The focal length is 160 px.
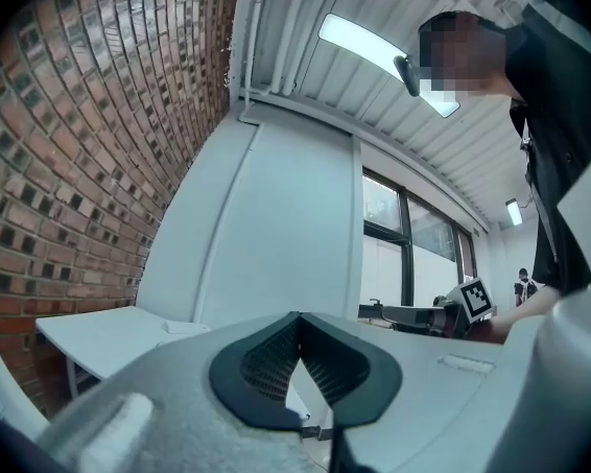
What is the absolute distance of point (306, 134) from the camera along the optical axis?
53.45 inches

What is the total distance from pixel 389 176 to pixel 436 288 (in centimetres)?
172.5

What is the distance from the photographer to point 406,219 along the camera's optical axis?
1794 millimetres

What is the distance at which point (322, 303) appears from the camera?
957 mm

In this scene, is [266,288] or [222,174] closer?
[266,288]

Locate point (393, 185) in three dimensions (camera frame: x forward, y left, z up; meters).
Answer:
(1.932, -1.356, 0.712)

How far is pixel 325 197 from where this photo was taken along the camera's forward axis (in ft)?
3.903

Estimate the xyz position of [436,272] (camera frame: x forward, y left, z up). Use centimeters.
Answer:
(182.6, -207.1, -52.5)

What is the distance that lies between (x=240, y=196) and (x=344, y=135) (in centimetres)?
134.1

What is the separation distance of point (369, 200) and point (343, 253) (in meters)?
1.009

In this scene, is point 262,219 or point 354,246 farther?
point 354,246

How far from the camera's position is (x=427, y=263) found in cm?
180.0

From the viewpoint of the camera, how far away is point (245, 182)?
1047 mm

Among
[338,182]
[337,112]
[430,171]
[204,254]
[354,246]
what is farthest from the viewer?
[430,171]

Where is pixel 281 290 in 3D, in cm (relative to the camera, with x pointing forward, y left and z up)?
(91.3, 8.4, -32.6)

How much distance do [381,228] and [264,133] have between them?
1498mm

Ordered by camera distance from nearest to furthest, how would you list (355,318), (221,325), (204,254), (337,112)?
(221,325) < (204,254) < (355,318) < (337,112)

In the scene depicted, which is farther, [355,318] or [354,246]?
[354,246]

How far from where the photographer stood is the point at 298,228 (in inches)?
41.55

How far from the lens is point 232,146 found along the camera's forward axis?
1.107m

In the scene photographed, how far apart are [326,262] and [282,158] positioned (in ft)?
2.886

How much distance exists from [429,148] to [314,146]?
5.447 feet

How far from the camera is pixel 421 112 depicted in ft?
3.893
